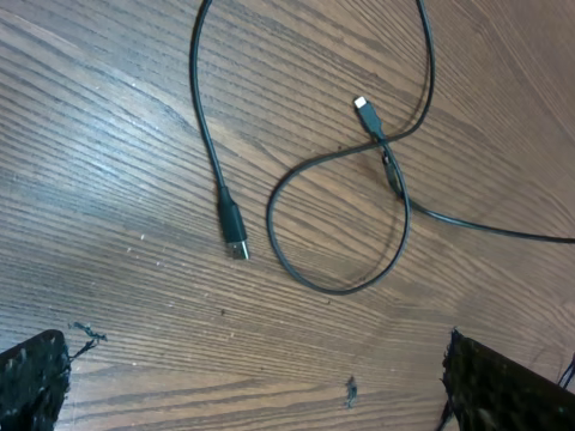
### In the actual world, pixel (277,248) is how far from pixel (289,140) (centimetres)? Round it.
8 centimetres

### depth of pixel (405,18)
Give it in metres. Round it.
0.33 metres

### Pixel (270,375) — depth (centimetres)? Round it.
30 centimetres

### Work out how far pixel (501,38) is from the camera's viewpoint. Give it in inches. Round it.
17 inches

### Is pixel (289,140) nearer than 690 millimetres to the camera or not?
yes

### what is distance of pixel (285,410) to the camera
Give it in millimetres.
315 millimetres

